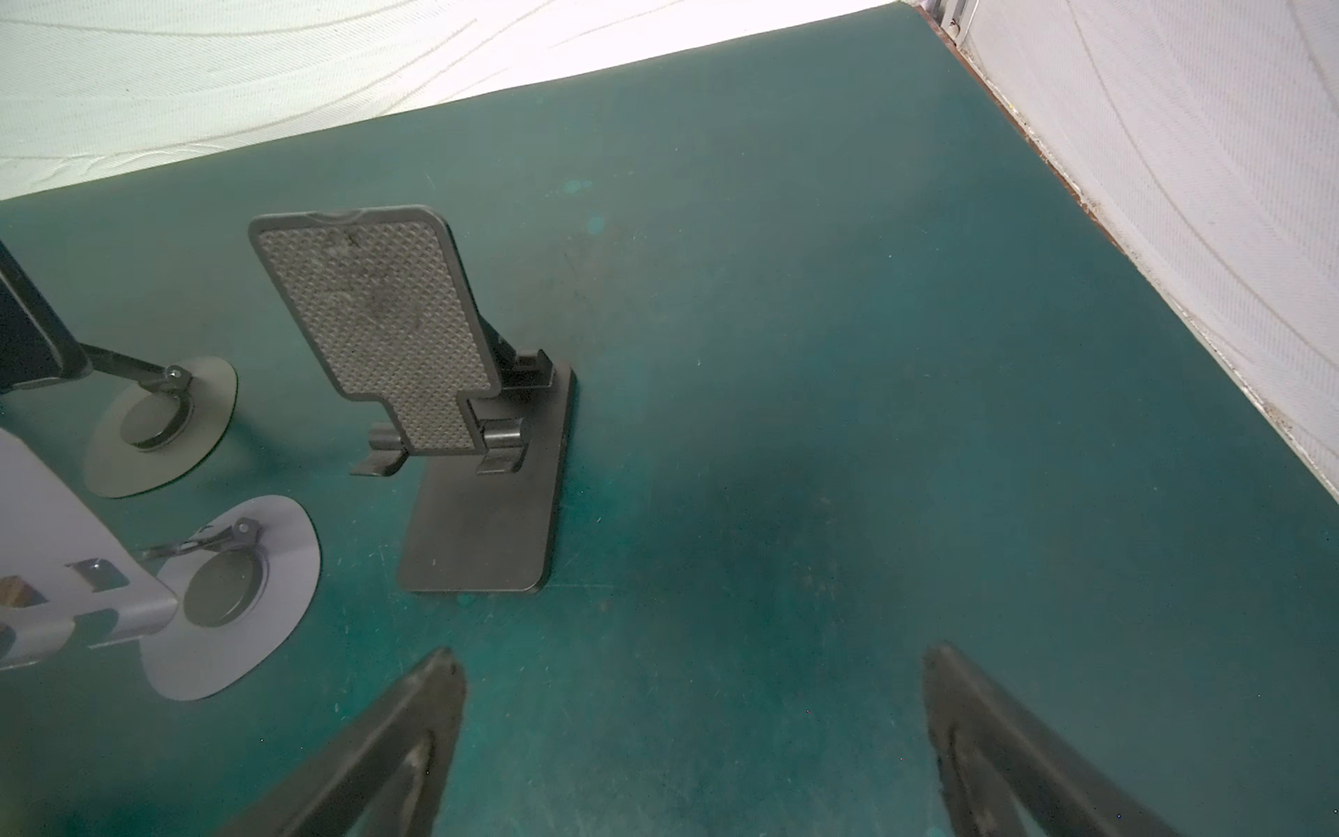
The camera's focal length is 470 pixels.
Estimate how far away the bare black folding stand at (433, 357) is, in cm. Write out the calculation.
True size ≈ 15.4 cm
Edges: (369, 209), (533, 588)
Size in the image = √((533 − 369)² + (588 − 209)²) = 413 px
Depth = focal length × true size ÷ size in the image = 470 × 15.4 ÷ 413 = 17.5 cm
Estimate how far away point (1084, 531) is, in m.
0.21
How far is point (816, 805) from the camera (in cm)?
17.5
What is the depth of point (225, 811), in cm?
18.9
